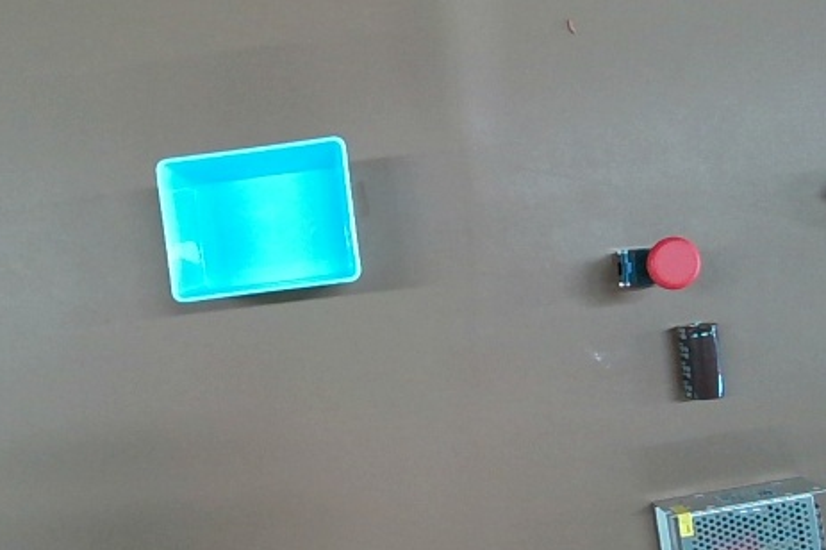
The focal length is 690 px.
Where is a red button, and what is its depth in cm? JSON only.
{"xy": [673, 258], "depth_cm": 50.1}
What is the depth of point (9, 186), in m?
0.592
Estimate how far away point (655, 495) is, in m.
0.586
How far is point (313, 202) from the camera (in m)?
0.583
